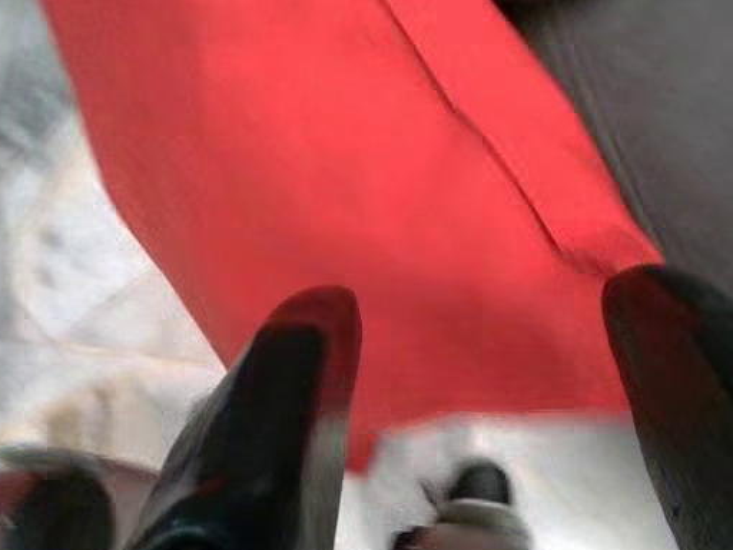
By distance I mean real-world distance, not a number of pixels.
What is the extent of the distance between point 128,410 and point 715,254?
67.2 centimetres

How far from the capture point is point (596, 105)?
0.226 meters

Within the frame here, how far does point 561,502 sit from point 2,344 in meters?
0.705

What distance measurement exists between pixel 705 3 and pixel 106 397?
28.33 inches

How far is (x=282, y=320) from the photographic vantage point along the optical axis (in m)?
0.077

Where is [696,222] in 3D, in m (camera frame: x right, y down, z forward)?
(0.126, -0.020, 0.217)

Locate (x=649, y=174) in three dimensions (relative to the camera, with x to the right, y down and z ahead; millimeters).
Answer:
(109, -39, 220)

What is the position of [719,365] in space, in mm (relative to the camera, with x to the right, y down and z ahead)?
(40, 10, 64)

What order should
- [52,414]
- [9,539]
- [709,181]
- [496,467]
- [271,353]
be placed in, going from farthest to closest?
[52,414]
[496,467]
[9,539]
[709,181]
[271,353]

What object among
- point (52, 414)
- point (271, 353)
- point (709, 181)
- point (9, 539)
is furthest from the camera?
point (52, 414)

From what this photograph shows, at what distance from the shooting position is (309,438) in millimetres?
61

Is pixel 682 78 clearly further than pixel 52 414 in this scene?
No

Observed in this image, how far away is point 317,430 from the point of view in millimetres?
64

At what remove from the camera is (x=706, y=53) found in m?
0.211

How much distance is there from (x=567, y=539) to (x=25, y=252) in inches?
29.17

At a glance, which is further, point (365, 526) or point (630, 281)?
point (365, 526)

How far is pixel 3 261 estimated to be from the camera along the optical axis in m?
0.791

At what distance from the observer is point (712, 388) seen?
6.5 cm

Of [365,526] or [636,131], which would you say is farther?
[365,526]

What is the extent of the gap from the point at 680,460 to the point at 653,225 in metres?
0.172

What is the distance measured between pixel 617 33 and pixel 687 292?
7.12 inches

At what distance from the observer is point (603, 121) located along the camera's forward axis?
8.86 inches

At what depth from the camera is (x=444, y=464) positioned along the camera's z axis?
57.9 centimetres
